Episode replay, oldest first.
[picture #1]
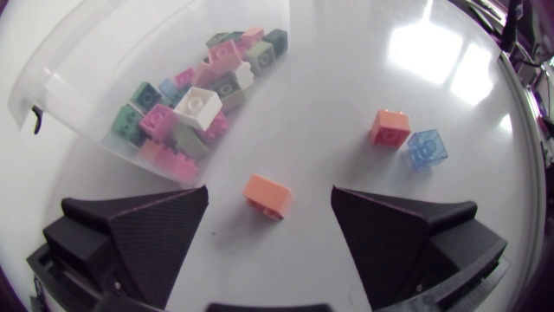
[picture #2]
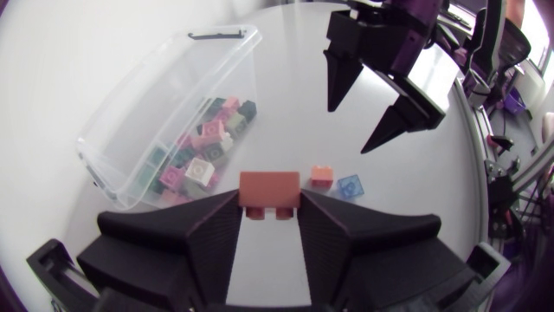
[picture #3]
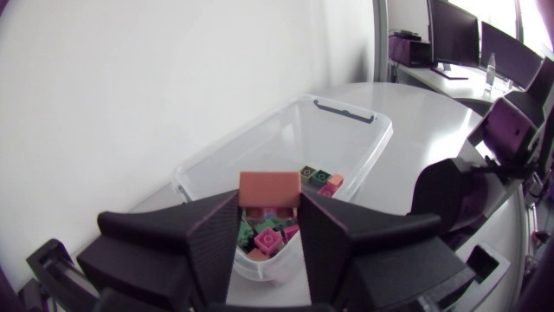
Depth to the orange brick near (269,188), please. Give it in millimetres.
95 millimetres
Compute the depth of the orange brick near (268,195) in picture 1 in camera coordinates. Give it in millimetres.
137 millimetres
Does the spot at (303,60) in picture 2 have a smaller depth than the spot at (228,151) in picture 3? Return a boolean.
false
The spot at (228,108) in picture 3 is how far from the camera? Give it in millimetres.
570 millimetres
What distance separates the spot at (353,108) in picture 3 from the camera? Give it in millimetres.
305 millimetres
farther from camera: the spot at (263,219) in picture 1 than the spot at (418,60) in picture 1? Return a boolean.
false
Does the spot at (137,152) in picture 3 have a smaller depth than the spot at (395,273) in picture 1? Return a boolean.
false
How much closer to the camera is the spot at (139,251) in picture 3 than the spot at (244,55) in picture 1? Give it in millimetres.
183 millimetres
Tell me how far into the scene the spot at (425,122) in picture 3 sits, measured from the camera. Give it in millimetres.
518 millimetres
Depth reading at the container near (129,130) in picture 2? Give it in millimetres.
267 millimetres
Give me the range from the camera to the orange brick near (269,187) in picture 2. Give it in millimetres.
96 millimetres
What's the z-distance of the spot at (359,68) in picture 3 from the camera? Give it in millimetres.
1196 millimetres
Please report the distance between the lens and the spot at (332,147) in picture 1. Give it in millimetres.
179 millimetres
